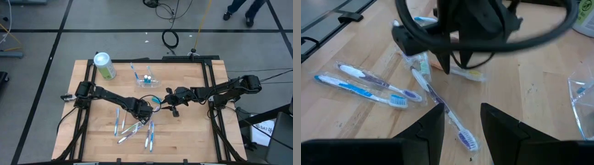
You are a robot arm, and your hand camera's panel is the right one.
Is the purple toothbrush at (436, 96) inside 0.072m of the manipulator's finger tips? No
